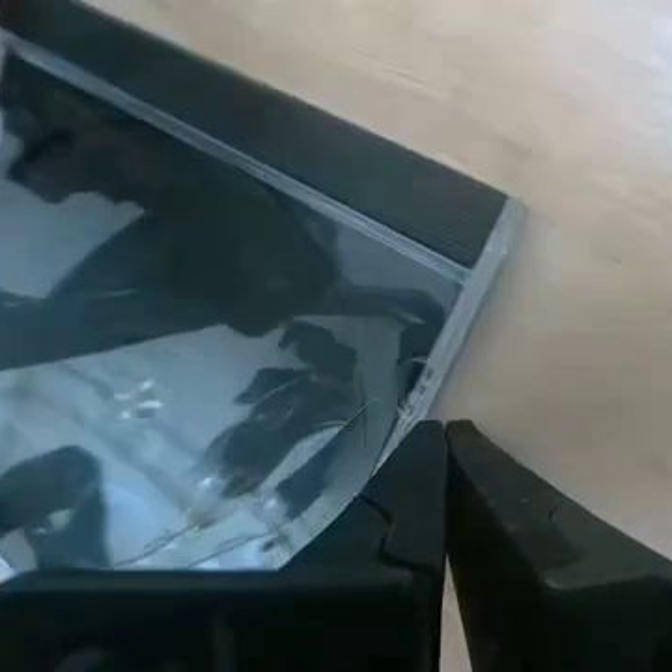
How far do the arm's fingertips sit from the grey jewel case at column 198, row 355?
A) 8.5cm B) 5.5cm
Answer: B
